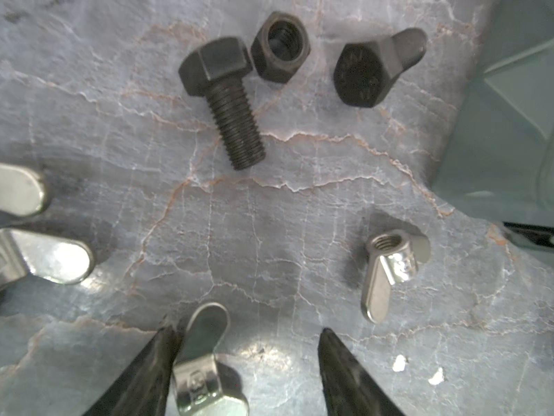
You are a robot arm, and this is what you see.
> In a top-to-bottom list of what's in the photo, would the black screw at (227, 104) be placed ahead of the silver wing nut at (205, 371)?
yes
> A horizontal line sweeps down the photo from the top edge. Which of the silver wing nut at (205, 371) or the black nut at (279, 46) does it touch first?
the black nut
